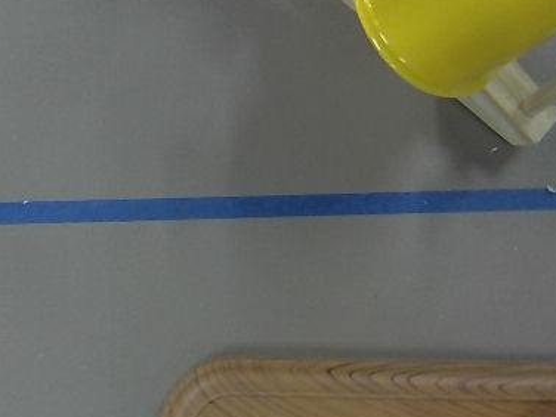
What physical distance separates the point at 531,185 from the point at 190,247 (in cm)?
15.9

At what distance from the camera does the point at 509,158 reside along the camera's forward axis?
32.4 centimetres

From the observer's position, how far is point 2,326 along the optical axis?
298mm

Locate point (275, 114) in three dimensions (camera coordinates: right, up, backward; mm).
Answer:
(-1, 43, -317)

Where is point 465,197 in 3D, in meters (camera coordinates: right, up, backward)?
(0.085, 0.005, -0.320)

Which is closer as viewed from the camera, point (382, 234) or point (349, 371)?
point (349, 371)

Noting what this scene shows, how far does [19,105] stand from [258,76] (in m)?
0.109

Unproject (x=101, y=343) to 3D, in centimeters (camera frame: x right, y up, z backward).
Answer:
(-7.9, -6.1, -30.0)

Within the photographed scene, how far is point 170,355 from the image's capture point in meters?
0.302

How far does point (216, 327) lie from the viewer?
1.000ft

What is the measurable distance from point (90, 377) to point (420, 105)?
19.4 centimetres

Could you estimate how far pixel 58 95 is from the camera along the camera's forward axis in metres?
0.311

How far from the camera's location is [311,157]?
0.317 meters

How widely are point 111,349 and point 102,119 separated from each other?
0.105 metres

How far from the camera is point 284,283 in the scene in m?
0.309

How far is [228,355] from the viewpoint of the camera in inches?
11.95

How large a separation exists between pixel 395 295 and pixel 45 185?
0.545 ft

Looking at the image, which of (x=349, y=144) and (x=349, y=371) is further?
(x=349, y=144)

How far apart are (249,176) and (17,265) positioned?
0.112 metres

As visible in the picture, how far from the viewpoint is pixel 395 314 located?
31.2 cm
